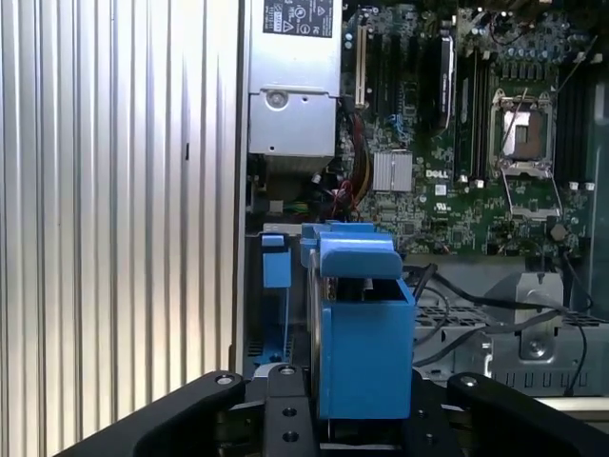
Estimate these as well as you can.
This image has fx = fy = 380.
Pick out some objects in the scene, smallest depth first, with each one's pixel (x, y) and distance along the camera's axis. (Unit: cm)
1. silver power supply: [295, 58]; 27.1 cm
2. green computer motherboard: [459, 200]; 43.5 cm
3. black cable: [567, 279]; 45.2 cm

